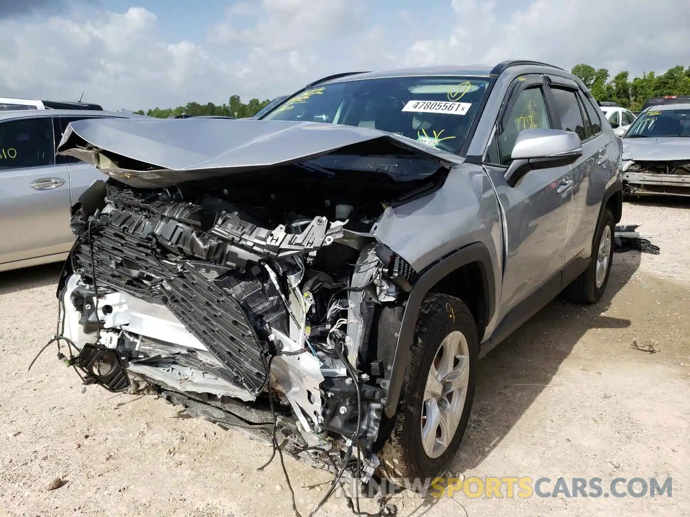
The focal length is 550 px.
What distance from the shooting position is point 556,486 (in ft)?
8.34

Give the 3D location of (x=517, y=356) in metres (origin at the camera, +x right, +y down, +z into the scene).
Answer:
(1.23, 0.70, 3.89)

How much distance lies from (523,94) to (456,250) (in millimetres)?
1467

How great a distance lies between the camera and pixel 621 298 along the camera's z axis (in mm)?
5109

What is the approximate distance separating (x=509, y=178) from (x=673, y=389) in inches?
72.7

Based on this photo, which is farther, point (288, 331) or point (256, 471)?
point (256, 471)

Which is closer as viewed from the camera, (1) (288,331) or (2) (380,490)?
(1) (288,331)

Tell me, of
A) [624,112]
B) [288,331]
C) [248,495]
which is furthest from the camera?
[624,112]

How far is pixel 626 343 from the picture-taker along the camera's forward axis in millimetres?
4129

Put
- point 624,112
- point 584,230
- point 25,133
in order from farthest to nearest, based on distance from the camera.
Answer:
point 624,112 → point 25,133 → point 584,230

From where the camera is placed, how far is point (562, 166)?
2.97 meters

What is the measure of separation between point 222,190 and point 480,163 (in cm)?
126

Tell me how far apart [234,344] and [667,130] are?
10.4 metres

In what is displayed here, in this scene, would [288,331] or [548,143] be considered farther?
[548,143]

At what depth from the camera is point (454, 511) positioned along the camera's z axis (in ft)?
7.79

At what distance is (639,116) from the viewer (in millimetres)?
10602

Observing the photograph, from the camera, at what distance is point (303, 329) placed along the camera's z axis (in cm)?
199

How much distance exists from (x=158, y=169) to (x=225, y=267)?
46 cm

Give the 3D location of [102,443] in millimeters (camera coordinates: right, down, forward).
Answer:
(-1271, 968, 2857)

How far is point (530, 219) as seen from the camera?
2.97 metres

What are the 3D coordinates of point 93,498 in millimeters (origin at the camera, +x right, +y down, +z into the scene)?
(-1140, 1089, 2475)

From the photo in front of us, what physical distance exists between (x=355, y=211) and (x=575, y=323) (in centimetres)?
302

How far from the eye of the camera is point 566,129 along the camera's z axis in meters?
3.88
